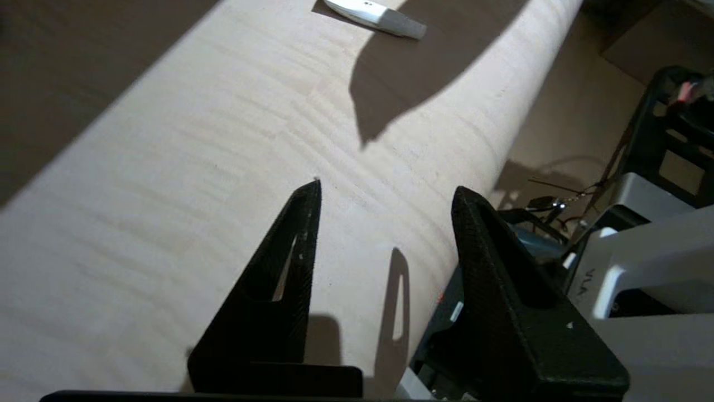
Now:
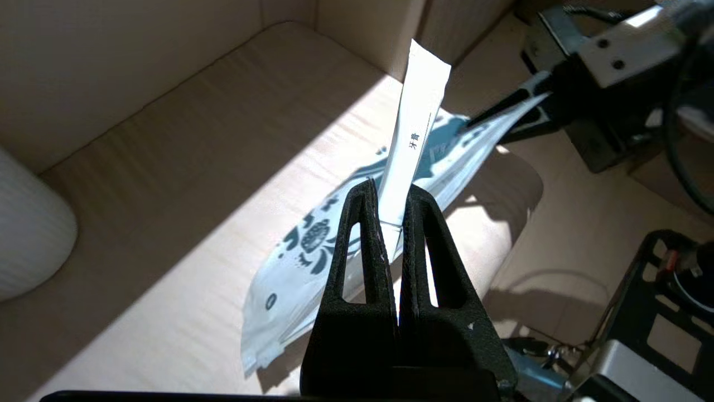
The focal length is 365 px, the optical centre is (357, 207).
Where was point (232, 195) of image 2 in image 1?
out of view
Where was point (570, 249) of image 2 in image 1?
[547, 132]
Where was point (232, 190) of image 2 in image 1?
out of view
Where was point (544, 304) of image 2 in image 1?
[523, 185]
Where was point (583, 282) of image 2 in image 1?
[558, 162]
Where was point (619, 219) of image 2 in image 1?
[591, 100]
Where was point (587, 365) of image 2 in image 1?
[602, 200]
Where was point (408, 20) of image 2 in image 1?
out of view
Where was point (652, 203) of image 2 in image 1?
[621, 83]
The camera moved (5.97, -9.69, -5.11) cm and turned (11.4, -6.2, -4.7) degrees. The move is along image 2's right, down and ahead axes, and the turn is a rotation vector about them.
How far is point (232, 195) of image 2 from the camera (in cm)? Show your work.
In image 1: out of view, so can't triangulate
Estimated depth ≈ 31.8 cm
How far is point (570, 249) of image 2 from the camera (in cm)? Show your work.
In image 1: (547, 132)
Lens distortion: small
With the camera's turn undone = (547, 132) rotated by (-11.4, 6.2, 4.7) degrees = (599, 221)
Shift in x = 599 - 570 = 29 px
Pixels from centre = 599 - 357 = 242 px
Depth = (focal length · move right - pixels from centre · move ahead) / shift = (365 · 5.97 - 242 · (-5.11)) / 29 = (2179.05 - (-1236.62)) / 29 = 3415.67 / 29 = 117.8 cm
